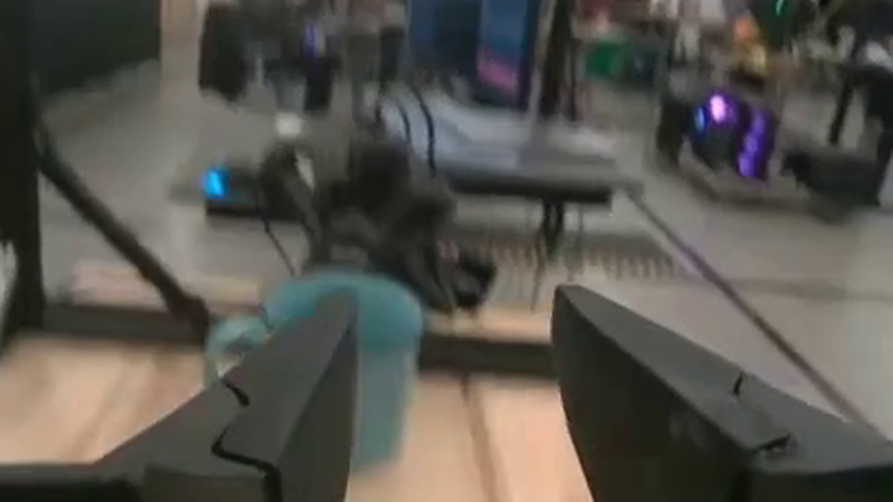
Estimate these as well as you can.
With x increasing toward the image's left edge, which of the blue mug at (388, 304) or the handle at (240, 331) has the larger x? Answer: the handle
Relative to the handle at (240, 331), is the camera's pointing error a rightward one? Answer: yes
